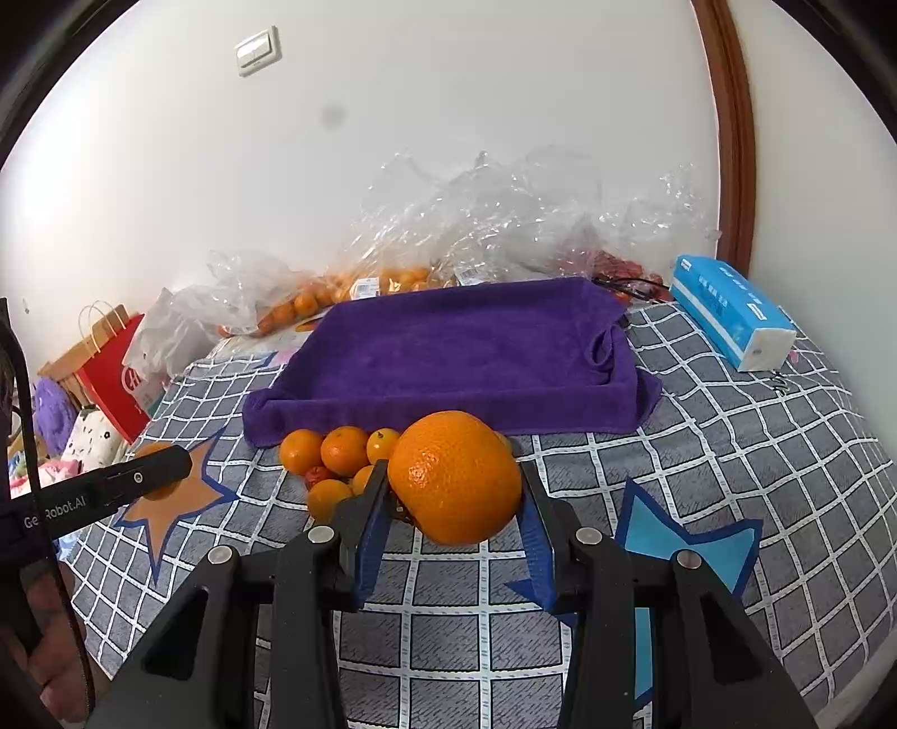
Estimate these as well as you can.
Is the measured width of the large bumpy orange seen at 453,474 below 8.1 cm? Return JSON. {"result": true}
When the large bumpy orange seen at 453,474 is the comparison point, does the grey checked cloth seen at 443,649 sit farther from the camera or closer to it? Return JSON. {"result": "farther"}
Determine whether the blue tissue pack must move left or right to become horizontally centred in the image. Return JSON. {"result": "left"}
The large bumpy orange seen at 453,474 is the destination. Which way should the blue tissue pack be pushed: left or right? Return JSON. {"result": "left"}
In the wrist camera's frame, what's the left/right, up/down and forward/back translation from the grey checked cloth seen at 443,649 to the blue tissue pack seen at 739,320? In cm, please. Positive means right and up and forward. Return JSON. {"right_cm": 28.0, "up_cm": 20.0, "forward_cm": 10.2}
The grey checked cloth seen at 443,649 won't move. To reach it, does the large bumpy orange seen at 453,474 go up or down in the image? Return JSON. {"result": "down"}
